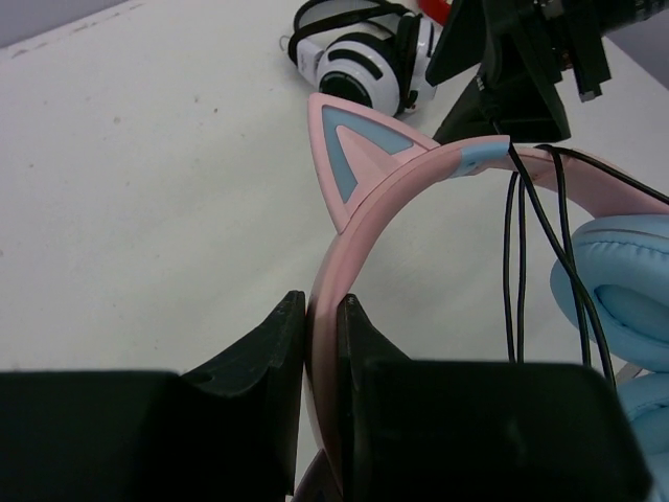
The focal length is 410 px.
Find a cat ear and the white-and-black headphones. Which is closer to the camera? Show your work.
Cat ear: pixel (361, 145), depth ≈ 14.7 cm
White-and-black headphones: pixel (363, 68), depth ≈ 39.7 cm
Depths: 14.7 < 39.7
Closer to the camera: cat ear
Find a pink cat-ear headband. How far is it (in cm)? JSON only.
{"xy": [374, 162], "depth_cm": 14.6}
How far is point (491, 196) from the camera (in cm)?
46.4
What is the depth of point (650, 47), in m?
0.557
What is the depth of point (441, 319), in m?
0.407
